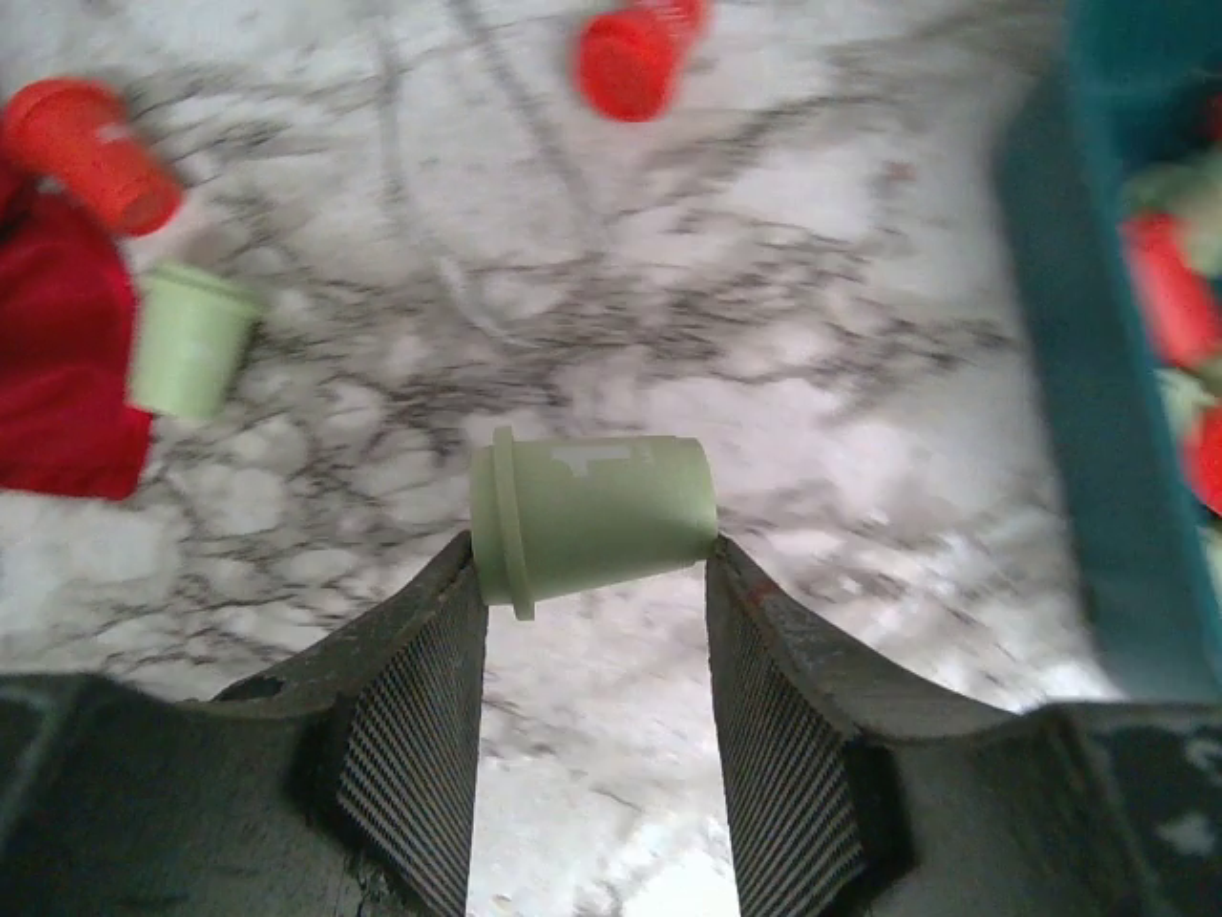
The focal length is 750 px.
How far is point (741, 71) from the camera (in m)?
0.262
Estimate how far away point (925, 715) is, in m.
0.065
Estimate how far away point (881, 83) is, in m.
0.261
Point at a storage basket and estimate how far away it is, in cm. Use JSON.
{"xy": [1119, 478], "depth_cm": 19.7}
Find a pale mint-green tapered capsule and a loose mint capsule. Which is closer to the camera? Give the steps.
Pale mint-green tapered capsule: pixel (596, 516), depth: about 13.2 cm
Loose mint capsule: pixel (188, 341), depth: about 21.8 cm
Compare the depths: 13.2 < 21.8
Closer: pale mint-green tapered capsule
